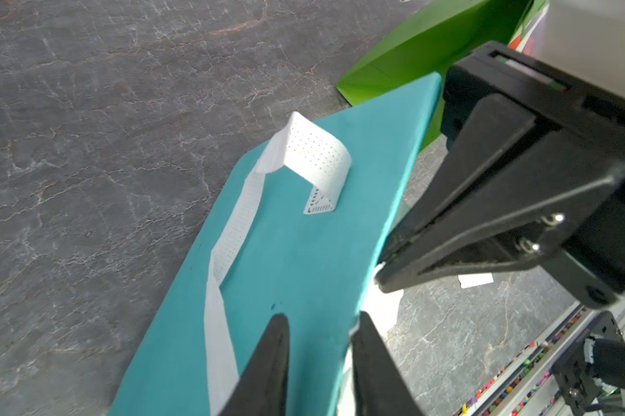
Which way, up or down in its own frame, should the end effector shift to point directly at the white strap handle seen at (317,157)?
Up

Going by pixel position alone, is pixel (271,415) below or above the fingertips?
Below

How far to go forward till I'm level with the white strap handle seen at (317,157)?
Around 47 mm

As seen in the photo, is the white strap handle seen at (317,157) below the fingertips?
No

